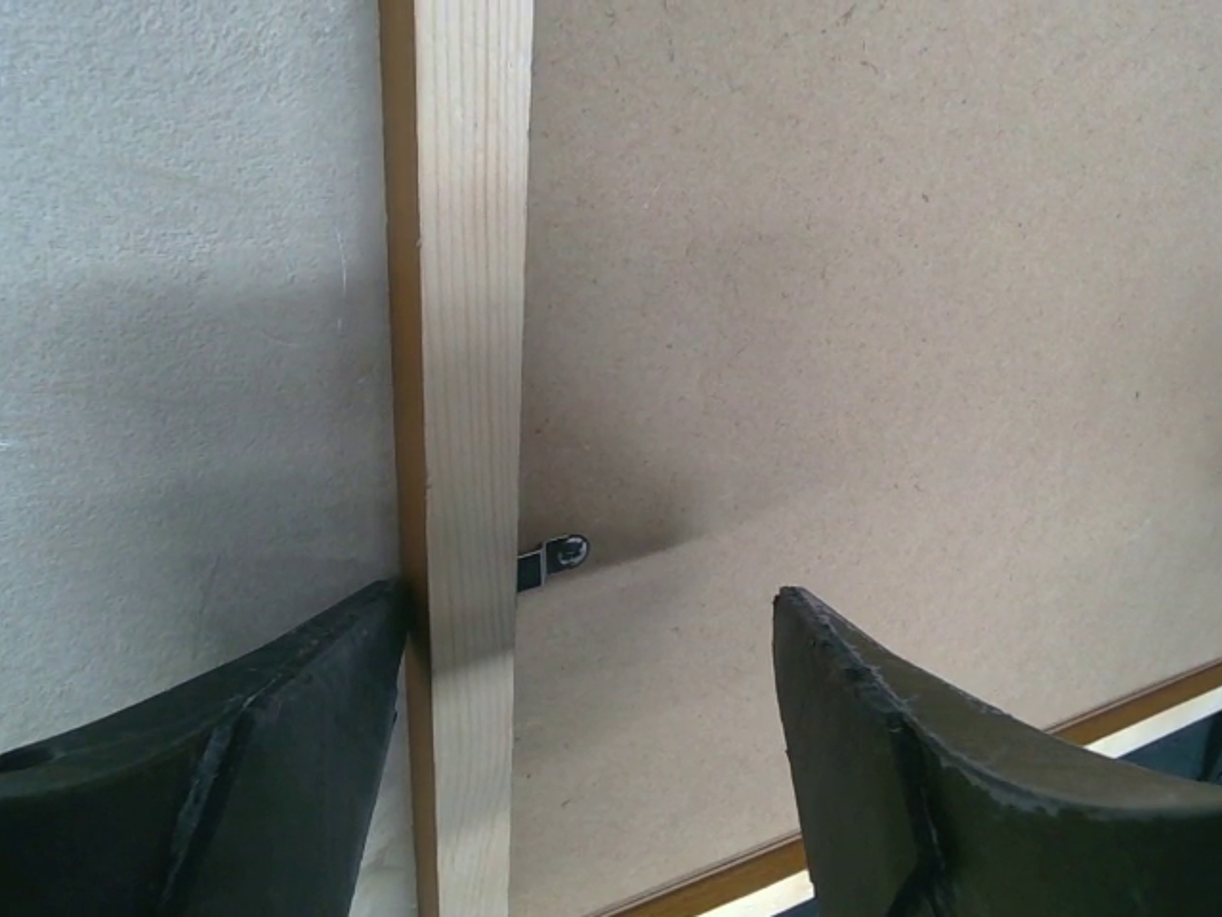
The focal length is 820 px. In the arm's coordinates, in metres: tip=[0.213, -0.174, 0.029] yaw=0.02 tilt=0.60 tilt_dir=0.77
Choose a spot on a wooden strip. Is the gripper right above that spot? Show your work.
Wooden strip: at (455, 42)
Going straight down, the gripper lands at: (558, 562)
Offset right in the image: about -0.016 m
Offset up in the image: about 0.089 m
Image right, in the arm's axes = (cos(yaw), sin(yaw)) = (cos(0.02), sin(0.02)) = (1.000, 0.020)
Image up, in the arm's axes = (-sin(yaw), cos(yaw)) = (-0.020, 1.000)
Move = offset right * image right + offset up * image up = -0.016 * (1.000, 0.020) + 0.089 * (-0.020, 1.000) = (-0.018, 0.089) m
Goal = tip + move = (0.213, -0.174) + (-0.018, 0.089) = (0.195, -0.085) m
Length of the move = sqrt((-0.018)^2 + 0.089^2) = 0.091 m
Lined up (within 0.02 m)? 0.091 >= 0.02, so no
